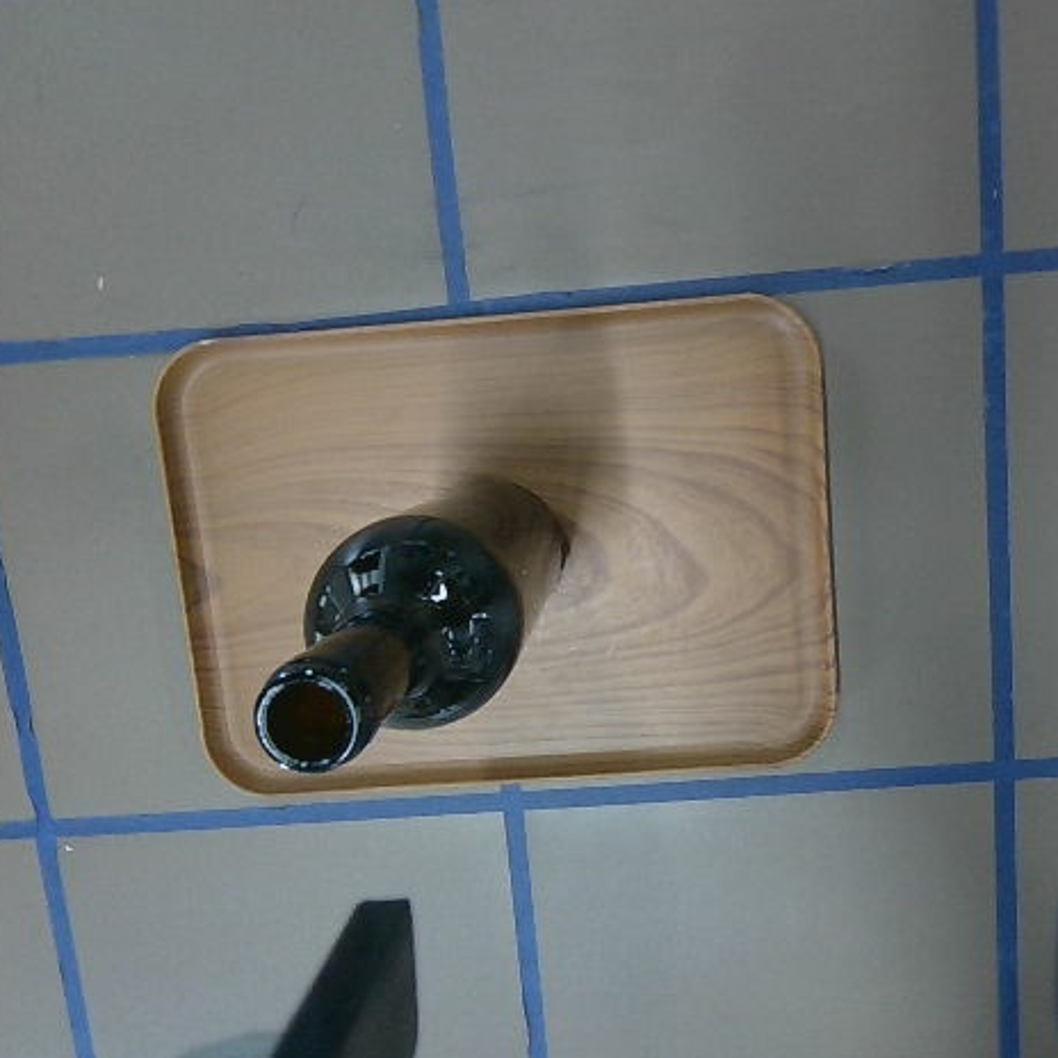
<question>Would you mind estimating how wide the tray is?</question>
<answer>approximately 31.3 centimeters</answer>
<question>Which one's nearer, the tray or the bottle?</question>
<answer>the bottle</answer>
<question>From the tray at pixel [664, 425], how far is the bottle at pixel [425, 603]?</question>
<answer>approximately 19.3 centimeters</answer>
